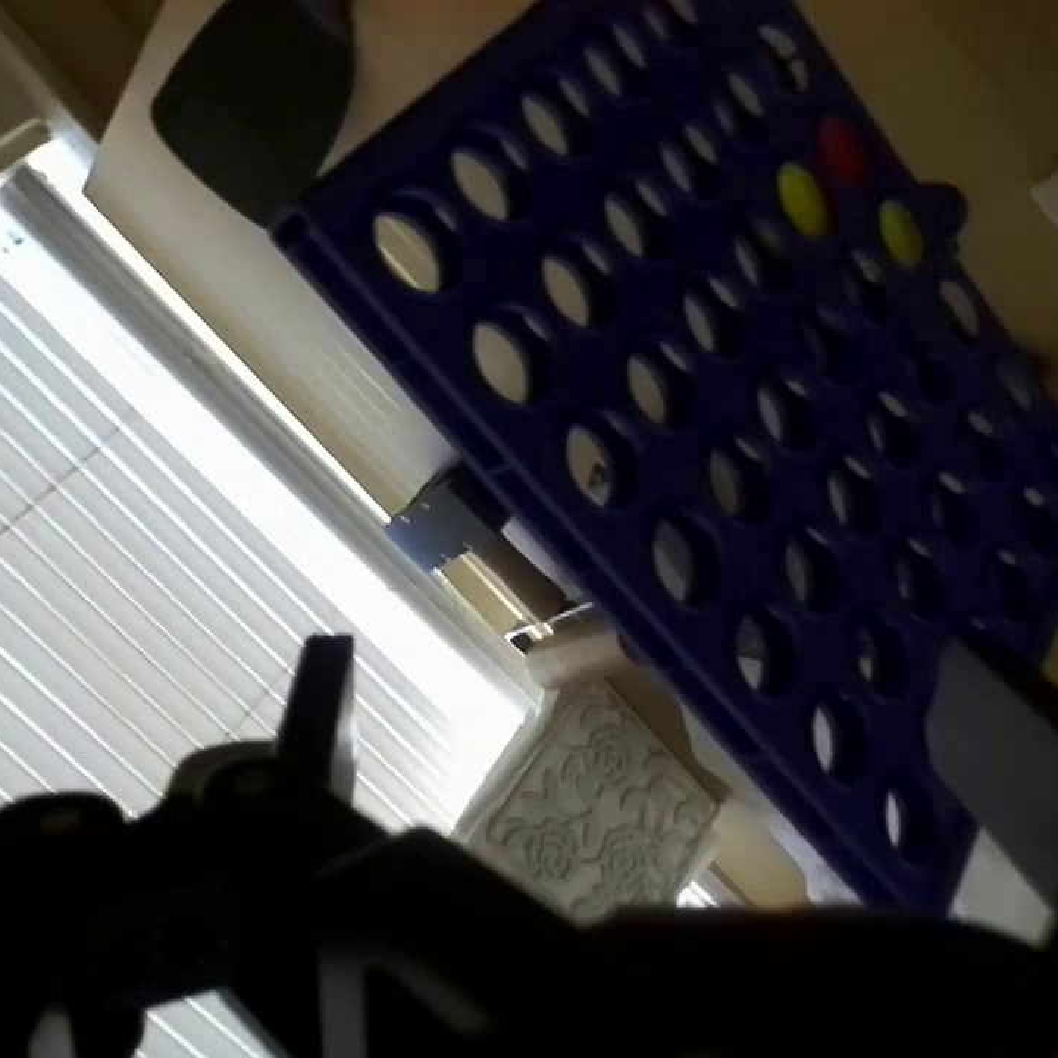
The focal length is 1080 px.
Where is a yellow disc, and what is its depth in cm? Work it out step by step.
Position in the image: (801, 200)
Opposite edges: (784, 165), (821, 238)
Apparent size = sqrt((821 - 784)^2 + (238 - 165)^2) = 82 px
True size: about 2.5 cm
Depth = focal length * true size / apparent size = 1080 * 2.5 / 82 = 32.9 cm
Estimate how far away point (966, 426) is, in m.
0.35
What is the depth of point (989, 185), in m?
0.39
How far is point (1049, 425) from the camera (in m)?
0.38
